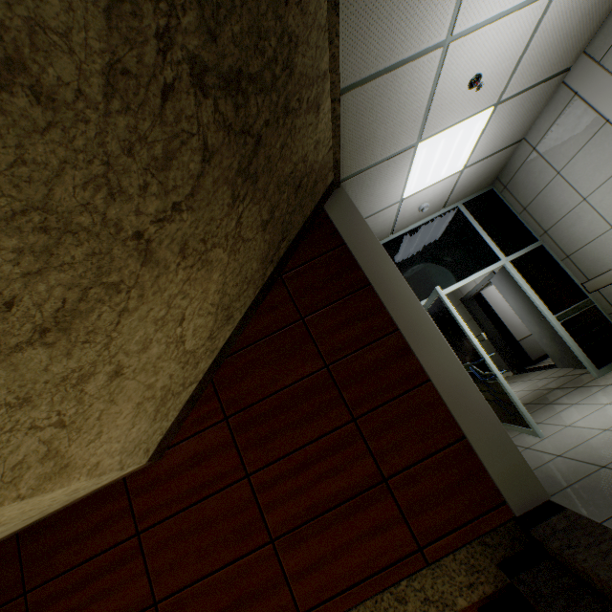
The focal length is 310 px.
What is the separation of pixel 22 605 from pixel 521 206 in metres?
7.45

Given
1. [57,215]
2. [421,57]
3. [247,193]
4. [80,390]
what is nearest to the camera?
[57,215]

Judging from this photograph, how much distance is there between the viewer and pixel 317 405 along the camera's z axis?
2.66m

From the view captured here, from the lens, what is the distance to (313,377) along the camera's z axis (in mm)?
2734

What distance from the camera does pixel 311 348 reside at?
9.23ft

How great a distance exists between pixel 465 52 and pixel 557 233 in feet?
10.9

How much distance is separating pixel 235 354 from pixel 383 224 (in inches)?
123

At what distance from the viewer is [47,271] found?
1.10m

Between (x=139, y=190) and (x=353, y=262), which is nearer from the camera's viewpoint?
(x=139, y=190)

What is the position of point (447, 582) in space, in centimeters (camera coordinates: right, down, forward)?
(100, 196, 217)

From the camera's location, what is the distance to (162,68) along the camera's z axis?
3.66ft

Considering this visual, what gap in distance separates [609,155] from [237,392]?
488 cm

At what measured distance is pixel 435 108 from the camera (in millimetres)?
3008

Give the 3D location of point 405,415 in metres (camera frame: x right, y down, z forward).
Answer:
(0.83, 0.91, 2.55)

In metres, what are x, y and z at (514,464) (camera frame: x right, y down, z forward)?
(1.60, 1.21, 2.34)

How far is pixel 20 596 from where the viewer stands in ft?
8.12

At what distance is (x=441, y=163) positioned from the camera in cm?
395

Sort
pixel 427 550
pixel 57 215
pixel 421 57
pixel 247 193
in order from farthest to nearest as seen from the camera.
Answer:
1. pixel 421 57
2. pixel 427 550
3. pixel 247 193
4. pixel 57 215

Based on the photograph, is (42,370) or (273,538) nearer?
(42,370)

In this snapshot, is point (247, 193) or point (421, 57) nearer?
point (247, 193)

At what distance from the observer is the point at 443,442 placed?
2.46 meters

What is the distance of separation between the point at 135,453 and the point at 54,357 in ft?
4.27

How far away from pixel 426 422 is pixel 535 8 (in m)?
3.52
